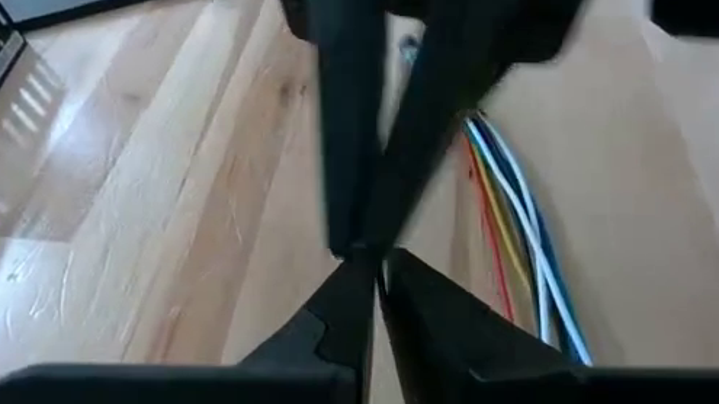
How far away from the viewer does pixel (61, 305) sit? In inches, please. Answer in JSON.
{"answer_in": 7.6}
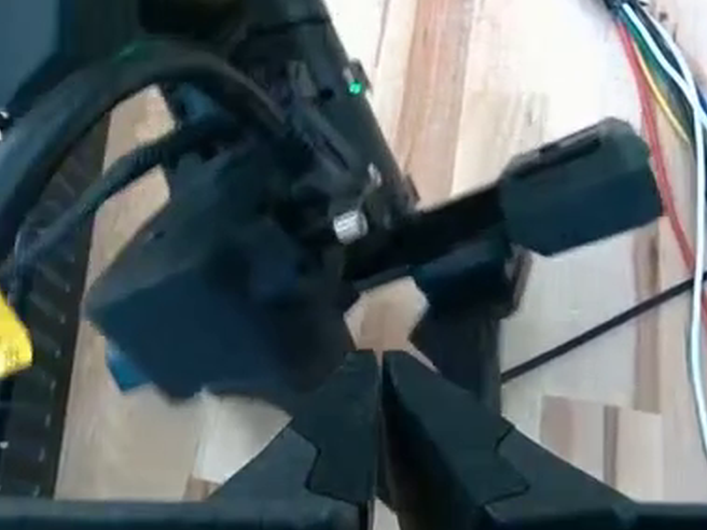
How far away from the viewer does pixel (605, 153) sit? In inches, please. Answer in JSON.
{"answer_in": 5.8}
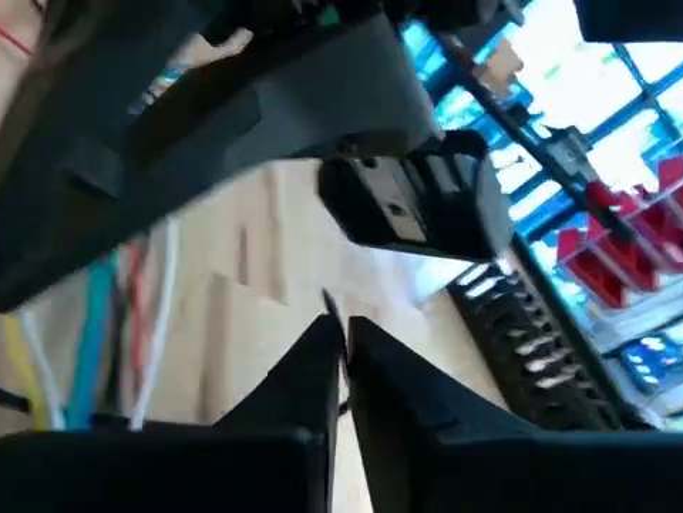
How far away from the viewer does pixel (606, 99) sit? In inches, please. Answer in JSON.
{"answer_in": 125.6}
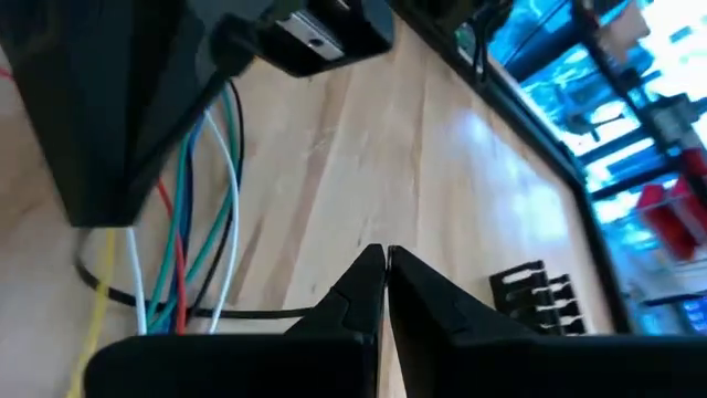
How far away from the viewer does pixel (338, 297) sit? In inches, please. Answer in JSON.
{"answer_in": 2.7}
